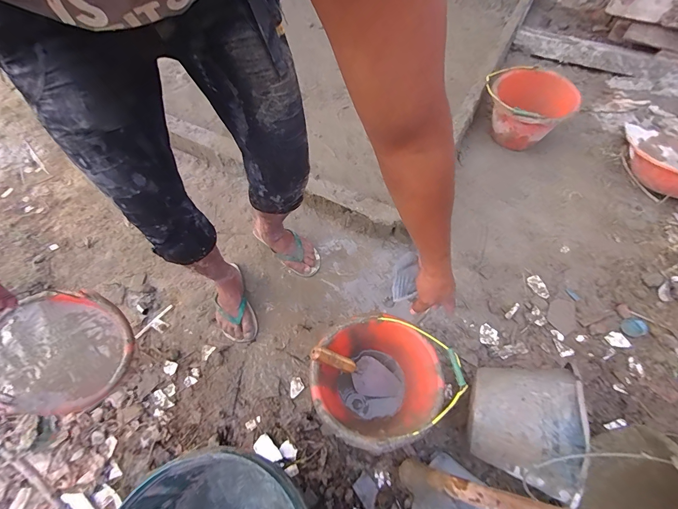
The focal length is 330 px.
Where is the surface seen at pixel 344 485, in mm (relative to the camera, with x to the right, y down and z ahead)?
(14, 549, 791)

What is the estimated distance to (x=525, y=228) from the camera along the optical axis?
45.28 inches

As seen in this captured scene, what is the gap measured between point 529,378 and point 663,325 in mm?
597

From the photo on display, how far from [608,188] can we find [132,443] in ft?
5.580

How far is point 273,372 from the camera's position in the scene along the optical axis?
3.017ft

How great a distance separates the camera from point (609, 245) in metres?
1.103

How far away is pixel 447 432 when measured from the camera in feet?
2.794

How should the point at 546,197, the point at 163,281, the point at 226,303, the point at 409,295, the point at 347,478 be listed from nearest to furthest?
the point at 409,295
the point at 347,478
the point at 226,303
the point at 163,281
the point at 546,197

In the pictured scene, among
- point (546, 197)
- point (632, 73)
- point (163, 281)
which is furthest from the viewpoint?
point (632, 73)

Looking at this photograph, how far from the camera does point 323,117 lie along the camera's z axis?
142.2 centimetres

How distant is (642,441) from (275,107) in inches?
40.54

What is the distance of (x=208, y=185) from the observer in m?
1.259

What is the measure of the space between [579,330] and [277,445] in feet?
2.984

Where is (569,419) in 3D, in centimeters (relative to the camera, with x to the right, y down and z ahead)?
(44.4, 31.7, 63.9)

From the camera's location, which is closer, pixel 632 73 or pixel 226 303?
pixel 226 303

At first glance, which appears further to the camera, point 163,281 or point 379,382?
point 163,281

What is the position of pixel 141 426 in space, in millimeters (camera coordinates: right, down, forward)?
(-513, 445, 861)

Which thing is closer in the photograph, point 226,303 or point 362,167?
point 226,303

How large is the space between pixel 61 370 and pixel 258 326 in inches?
18.50

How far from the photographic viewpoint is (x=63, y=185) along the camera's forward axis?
4.237 feet

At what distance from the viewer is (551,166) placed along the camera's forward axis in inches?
48.83

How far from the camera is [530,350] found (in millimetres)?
944

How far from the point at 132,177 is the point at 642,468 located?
1.207 meters
